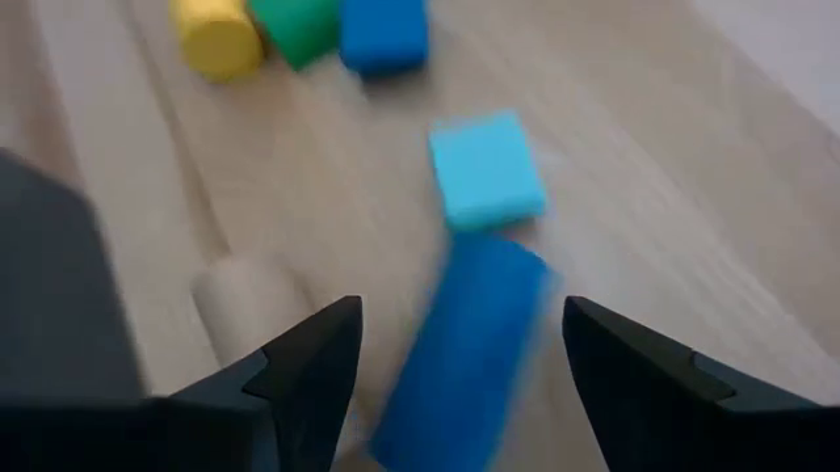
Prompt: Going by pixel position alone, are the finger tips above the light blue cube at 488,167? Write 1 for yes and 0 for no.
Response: 0.

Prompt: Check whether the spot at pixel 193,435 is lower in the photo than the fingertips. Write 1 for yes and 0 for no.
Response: 1.

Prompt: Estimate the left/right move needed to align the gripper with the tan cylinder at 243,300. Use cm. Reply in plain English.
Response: Measured left/right from the fingertips, the tan cylinder at 243,300 sits 6.1 centimeters left.

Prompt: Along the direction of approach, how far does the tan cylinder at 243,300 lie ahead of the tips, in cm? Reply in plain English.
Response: Looking down the gripper's axis, the fingertips are behind the tan cylinder at 243,300 by 0.9 centimeters.

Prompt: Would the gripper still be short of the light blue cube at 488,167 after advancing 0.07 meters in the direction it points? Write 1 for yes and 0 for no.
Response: 0

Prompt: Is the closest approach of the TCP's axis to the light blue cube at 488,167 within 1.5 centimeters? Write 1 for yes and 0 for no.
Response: 0

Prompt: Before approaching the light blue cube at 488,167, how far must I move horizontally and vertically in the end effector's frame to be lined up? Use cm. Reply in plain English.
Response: The sideways and vertical offset from the gripper's axis to the light blue cube at 488,167 is 0.9 centimeters right and 3.1 centimeters up.

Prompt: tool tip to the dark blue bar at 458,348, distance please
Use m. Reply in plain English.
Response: The separation between the fingertips and the dark blue bar at 458,348 measures 0.011 meters.

